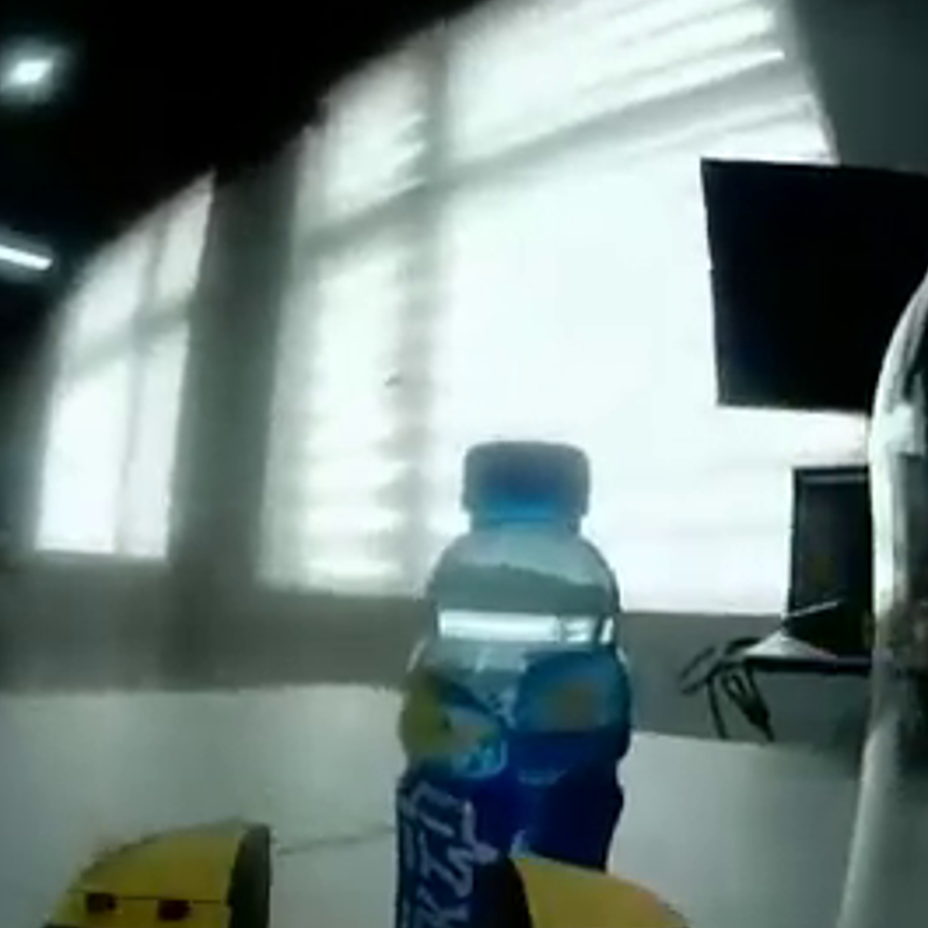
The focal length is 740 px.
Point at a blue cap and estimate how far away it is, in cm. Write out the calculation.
Position in the image: (516, 478)
Edge pixels: (463, 474), (589, 483)
Apparent span = sqrt((589 - 463)^2 + (483 - 474)^2) = 126 px
Actual span ≈ 3.7 cm
Depth = focal length * actual span / apparent span = 740 * 3.7 / 126 = 21.7 cm
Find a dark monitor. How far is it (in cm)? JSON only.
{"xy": [821, 250], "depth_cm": 86.6}
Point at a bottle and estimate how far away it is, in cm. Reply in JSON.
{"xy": [516, 688], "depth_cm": 19.3}
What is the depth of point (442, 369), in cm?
193.3
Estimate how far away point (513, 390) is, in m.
1.764
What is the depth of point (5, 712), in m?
0.776
